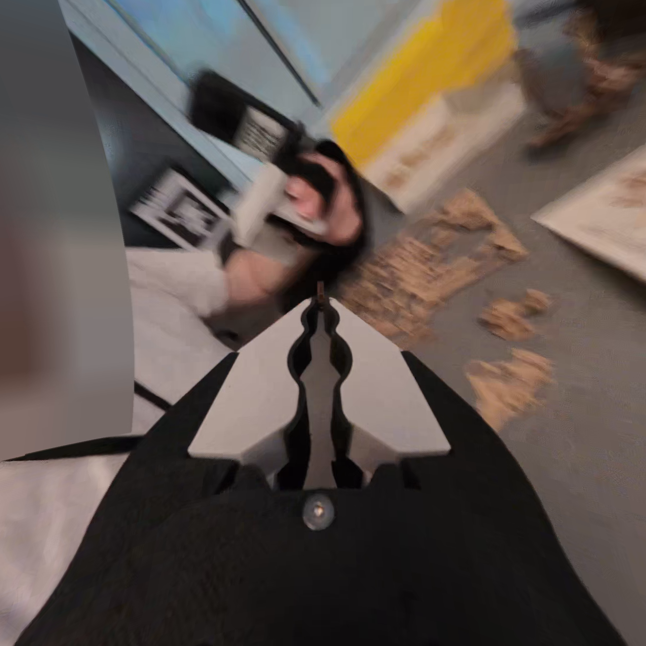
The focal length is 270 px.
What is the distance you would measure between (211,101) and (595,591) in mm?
376

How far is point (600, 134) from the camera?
0.223m

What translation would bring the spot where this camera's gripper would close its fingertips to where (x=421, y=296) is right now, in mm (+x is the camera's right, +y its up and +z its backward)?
(95, 12, -105)

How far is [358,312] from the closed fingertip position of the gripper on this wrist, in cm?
17.3

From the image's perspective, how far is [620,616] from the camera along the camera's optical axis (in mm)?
102

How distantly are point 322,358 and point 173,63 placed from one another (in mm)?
3003

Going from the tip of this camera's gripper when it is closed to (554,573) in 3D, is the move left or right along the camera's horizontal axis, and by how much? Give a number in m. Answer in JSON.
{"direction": "right", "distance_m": 0.041}

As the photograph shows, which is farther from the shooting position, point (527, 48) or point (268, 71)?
point (268, 71)

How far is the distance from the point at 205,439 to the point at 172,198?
96.5 centimetres

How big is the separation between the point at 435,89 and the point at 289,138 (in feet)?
1.315

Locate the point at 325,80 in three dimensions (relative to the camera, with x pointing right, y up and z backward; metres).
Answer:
(0.018, 2.022, -2.258)

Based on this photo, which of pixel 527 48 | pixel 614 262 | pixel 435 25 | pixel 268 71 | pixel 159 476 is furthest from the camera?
pixel 268 71

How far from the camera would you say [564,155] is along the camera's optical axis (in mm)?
237

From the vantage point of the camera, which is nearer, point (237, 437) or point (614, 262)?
point (237, 437)

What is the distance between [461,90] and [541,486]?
19.99 inches

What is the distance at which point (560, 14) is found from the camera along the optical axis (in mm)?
374

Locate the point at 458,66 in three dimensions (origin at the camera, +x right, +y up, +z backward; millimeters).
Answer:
(211, 400, -422)

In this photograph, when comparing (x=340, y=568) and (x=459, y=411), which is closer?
(x=340, y=568)

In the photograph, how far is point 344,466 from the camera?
0.218 meters

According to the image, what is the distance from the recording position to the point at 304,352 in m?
0.105

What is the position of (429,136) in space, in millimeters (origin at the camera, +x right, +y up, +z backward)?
(177, 311, -451)

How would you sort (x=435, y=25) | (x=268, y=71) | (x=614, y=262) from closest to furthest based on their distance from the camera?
(x=614, y=262)
(x=435, y=25)
(x=268, y=71)

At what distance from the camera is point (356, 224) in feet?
0.835

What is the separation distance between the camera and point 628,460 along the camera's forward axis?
0.120 m

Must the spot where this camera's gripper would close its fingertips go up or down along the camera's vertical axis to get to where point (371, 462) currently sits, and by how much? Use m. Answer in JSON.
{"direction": "down", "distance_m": 0.049}

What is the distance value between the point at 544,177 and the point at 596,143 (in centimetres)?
3.8

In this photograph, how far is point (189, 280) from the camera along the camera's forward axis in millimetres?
413
